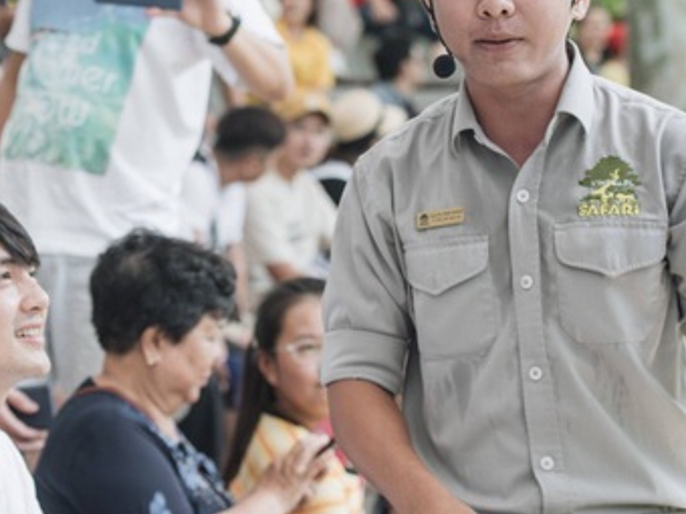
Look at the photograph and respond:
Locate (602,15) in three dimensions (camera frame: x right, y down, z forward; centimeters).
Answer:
(177, -166, 1299)

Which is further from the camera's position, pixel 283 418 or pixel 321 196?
pixel 321 196

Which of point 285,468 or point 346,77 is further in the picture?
point 346,77

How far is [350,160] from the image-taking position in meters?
9.07

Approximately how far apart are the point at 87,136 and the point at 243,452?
0.94m

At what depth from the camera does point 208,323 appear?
14.5ft

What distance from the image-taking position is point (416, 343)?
118 inches

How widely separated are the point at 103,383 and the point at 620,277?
5.84ft

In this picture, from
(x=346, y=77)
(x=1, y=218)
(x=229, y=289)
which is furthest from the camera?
(x=346, y=77)

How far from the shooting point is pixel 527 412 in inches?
112

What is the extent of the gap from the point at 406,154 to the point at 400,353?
0.32 m

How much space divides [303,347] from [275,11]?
6.07m

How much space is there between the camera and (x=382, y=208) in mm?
2992

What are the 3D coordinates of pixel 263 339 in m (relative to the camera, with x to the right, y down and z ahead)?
(-0.22, 0.22, 5.07)

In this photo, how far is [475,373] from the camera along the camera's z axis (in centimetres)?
289

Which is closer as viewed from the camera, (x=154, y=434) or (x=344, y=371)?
(x=344, y=371)

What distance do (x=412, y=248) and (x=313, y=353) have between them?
2.14 m

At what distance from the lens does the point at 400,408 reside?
118 inches

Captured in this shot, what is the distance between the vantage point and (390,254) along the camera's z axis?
298 centimetres

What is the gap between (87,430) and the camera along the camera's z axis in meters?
4.07

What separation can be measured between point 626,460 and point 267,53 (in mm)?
2265

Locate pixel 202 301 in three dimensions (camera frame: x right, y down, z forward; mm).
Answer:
(-331, 105, 4425)

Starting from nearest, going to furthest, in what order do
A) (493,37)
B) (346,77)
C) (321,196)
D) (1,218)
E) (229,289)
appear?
1. (493,37)
2. (1,218)
3. (229,289)
4. (321,196)
5. (346,77)
